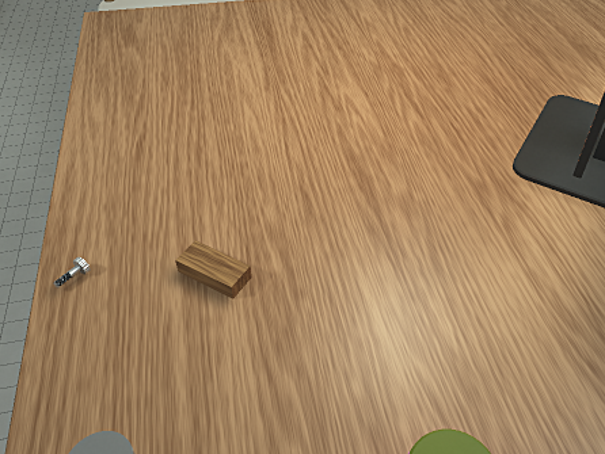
Estimate the distance between the camera and the monitor at <573, 117>. Tell me briefly.
82.6 centimetres from the camera.
How far is the monitor at <573, 117> located from the surface at <537, 172>? Tell me briefly.
Roughly 15.3 centimetres in a straight line.
For this image, determine the depth of the block at <213, 269>. Answer in a sentence.
The depth is 63.1 centimetres.
Can you tell me which is farther away, the surface at <423, 441> or the surface at <229, 289>? Answer in a sentence.
I'd go with the surface at <229, 289>.
Does the surface at <537, 172> lie beyond 200 centimetres of the camera?
No
which one is more distant the surface at <334, 213> or the surface at <106, 453>
Answer in a sentence.
The surface at <334, 213> lies farther out.
